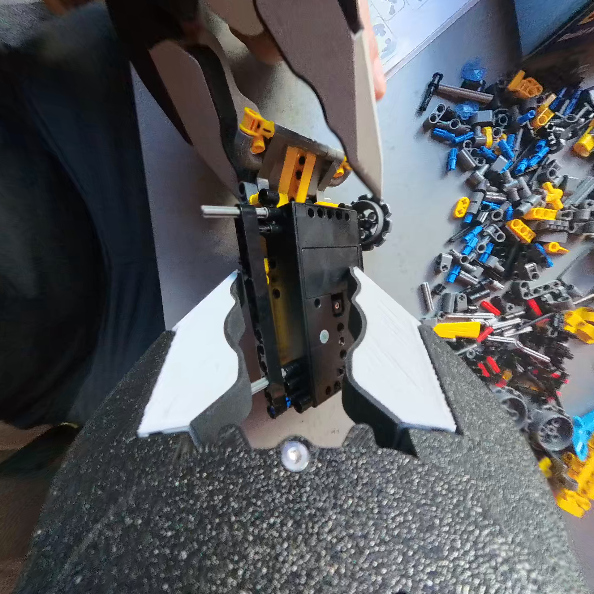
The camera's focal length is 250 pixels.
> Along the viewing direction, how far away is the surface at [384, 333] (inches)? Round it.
about 4 in
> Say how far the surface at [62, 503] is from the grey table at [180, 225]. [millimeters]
about 184 mm
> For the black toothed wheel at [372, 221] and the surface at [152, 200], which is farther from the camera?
the surface at [152, 200]
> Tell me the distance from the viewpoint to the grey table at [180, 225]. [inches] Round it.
about 8 in
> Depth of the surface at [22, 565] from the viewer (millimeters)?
about 842 mm
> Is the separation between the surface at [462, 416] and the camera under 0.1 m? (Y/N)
Y
